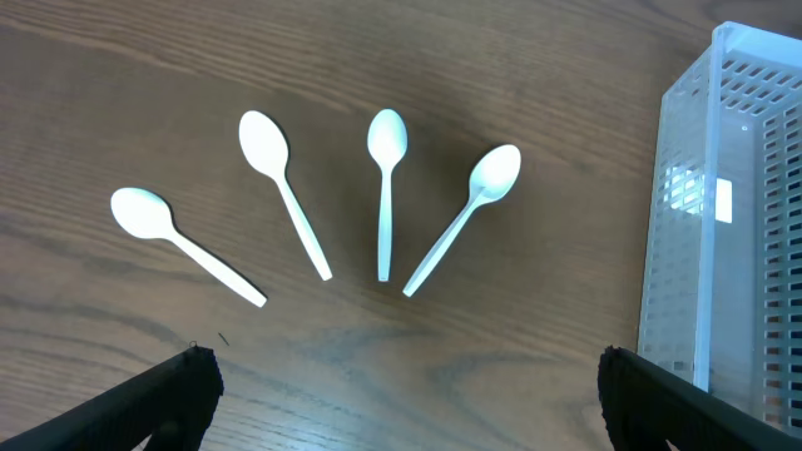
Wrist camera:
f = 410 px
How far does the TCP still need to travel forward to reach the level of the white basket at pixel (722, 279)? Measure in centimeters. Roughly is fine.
24 cm
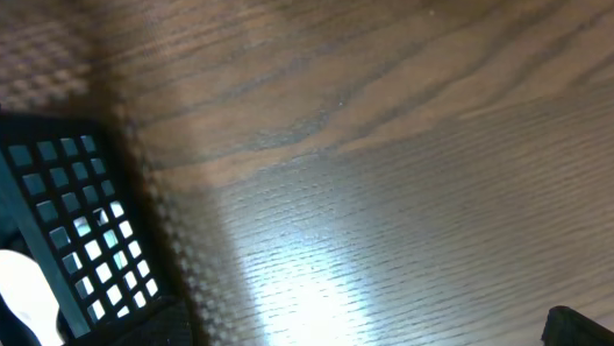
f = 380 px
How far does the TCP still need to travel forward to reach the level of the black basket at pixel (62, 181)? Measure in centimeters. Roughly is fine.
8 cm
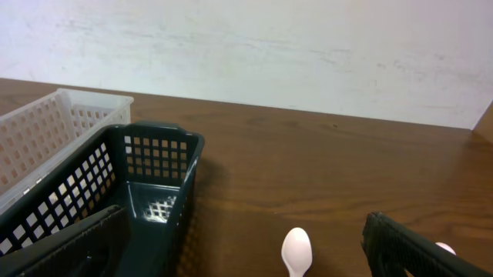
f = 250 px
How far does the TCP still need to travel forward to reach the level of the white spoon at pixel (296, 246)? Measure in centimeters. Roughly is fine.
13 cm
